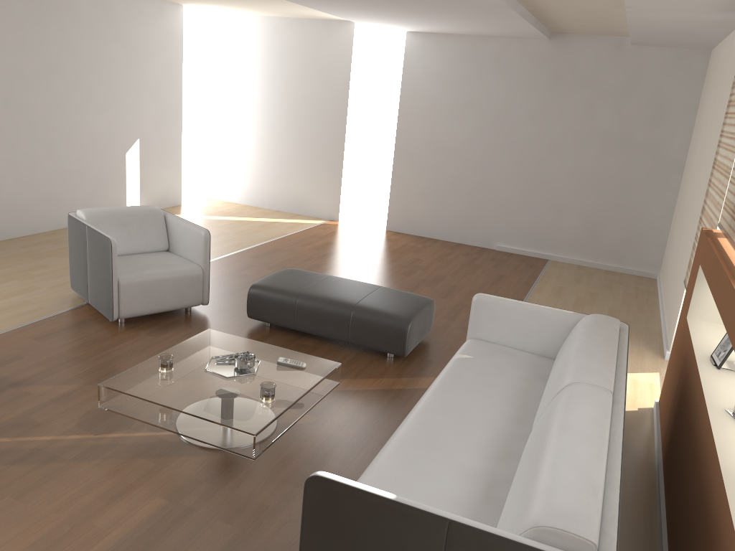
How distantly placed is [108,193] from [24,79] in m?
1.65

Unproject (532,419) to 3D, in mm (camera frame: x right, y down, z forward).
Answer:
(789, 686, 3034)

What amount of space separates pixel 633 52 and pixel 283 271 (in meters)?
4.69

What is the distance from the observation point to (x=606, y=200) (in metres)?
7.39

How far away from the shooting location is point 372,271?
6547mm

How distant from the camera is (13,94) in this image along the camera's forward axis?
6.20 metres

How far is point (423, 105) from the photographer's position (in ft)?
26.1

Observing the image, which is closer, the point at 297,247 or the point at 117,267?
the point at 117,267

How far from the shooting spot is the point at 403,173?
827 cm

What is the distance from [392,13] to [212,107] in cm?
390

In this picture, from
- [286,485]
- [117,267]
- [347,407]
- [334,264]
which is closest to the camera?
[286,485]

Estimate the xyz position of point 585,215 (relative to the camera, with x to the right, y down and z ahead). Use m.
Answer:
(2.57, -0.71, 7.52)

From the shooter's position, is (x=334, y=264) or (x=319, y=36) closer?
(x=334, y=264)

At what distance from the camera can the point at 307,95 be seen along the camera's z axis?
28.0 feet

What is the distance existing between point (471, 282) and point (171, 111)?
4.63 meters

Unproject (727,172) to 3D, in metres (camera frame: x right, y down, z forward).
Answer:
(2.13, -0.61, 3.77)

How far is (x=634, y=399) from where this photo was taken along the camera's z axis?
4.21 m

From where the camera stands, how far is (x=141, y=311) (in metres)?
4.61

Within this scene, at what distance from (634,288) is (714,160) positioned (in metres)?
2.61

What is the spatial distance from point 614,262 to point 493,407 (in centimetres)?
504

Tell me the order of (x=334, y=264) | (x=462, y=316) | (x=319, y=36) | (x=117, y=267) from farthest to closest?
(x=319, y=36) → (x=334, y=264) → (x=462, y=316) → (x=117, y=267)

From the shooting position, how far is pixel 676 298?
5.21 metres

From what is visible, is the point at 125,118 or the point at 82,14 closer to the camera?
the point at 82,14
